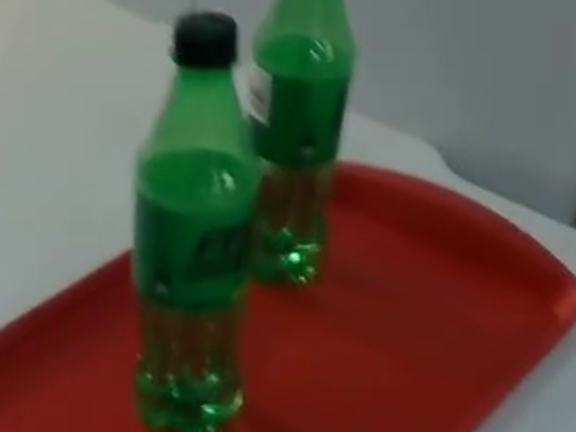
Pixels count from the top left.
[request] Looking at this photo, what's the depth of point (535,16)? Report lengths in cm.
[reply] Point (535,16) sits about 83.0 cm away.
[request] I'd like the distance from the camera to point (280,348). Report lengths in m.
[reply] 0.699 m or so.
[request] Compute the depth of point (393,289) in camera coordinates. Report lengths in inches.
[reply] Point (393,289) sits about 30.0 in away.
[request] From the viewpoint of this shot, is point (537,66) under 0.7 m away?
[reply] Nope
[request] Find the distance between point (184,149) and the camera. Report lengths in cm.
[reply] It's roughly 52.6 cm from the lens.
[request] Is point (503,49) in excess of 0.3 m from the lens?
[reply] Yep
